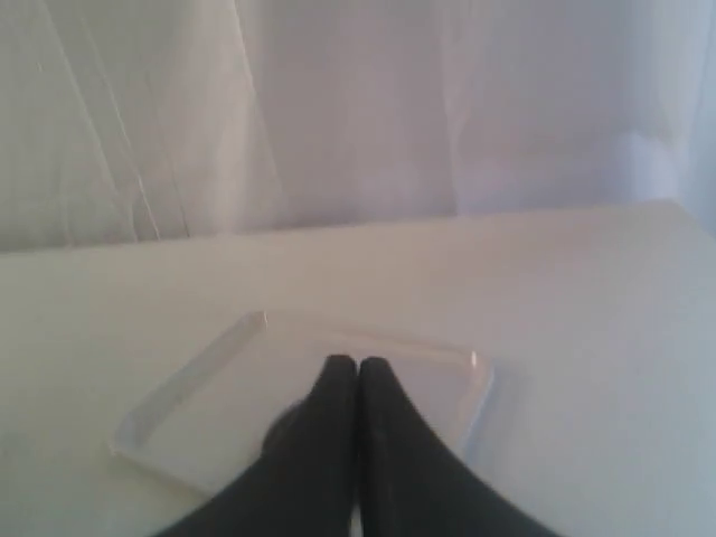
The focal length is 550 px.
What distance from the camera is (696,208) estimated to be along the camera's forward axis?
0.680 m

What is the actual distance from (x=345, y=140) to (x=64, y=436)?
0.452m

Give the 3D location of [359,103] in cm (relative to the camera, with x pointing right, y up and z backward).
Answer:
(0.4, 17.7, -69.0)

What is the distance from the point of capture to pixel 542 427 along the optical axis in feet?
1.190

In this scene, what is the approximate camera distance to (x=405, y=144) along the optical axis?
0.705m

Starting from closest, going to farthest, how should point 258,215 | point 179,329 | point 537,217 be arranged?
point 179,329
point 537,217
point 258,215

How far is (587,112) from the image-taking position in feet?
2.169

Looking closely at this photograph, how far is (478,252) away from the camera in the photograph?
0.604m

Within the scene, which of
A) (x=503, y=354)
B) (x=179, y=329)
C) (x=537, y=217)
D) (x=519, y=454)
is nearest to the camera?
(x=519, y=454)

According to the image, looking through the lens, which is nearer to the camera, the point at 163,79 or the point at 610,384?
the point at 610,384

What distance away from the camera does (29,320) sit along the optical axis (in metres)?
0.629

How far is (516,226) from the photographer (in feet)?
2.122

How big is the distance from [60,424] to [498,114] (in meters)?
0.559

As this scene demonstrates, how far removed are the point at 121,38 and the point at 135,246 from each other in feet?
0.909

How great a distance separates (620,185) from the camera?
0.688m

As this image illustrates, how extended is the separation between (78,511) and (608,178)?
64.3 centimetres

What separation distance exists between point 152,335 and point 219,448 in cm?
19.9

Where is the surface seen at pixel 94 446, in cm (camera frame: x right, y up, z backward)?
(-19.6, -15.1, -41.7)

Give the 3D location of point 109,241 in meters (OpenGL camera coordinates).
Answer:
(-0.369, 0.006, -0.828)

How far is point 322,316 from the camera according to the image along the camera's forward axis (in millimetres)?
534

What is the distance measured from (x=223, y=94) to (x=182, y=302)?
0.907 feet

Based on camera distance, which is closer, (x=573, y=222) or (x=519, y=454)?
(x=519, y=454)

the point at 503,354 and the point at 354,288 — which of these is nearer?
the point at 503,354
